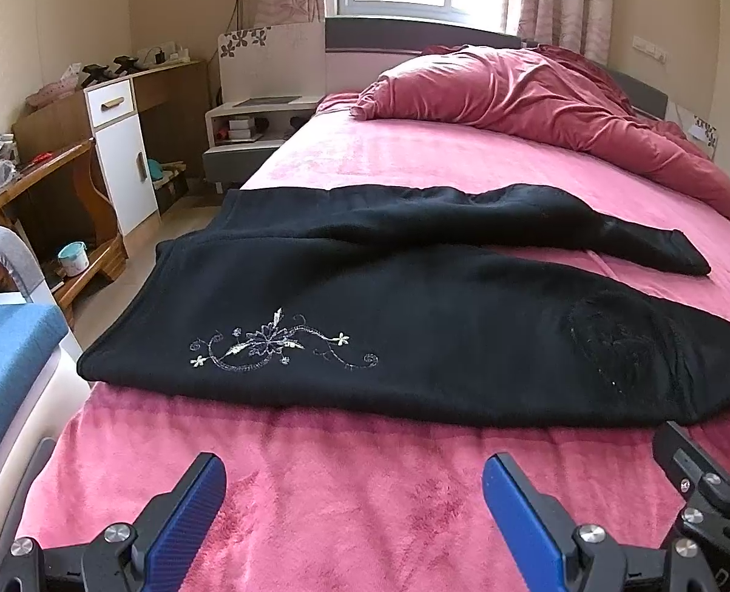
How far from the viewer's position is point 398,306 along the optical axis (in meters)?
0.33

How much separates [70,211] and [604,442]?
1.58 m

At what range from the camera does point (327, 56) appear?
5.146 feet

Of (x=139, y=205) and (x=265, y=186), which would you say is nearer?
(x=265, y=186)

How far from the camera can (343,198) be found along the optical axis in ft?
1.67

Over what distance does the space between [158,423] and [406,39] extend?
6.132 feet

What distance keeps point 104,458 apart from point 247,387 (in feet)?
0.43

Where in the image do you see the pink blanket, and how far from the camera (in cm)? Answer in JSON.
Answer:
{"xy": [361, 565], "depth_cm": 17.3}

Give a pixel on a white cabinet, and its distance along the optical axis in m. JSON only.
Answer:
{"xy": [125, 152], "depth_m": 1.198}

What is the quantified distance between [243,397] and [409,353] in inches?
5.15

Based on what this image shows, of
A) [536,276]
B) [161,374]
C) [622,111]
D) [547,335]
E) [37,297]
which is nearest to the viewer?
[161,374]

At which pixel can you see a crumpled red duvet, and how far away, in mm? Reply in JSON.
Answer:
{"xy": [544, 104], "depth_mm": 988}

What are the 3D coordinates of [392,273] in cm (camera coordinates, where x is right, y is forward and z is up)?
(2.7, 36.7, 2.2)

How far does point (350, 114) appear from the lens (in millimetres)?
1137

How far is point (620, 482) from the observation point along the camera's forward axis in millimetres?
209

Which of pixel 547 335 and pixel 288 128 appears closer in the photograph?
pixel 547 335

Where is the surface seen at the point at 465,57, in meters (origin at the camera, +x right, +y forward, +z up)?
(0.347, 1.064, 0.841)

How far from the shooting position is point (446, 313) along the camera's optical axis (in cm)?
32.4

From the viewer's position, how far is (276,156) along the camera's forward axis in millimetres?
758

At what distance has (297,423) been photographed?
0.812 feet
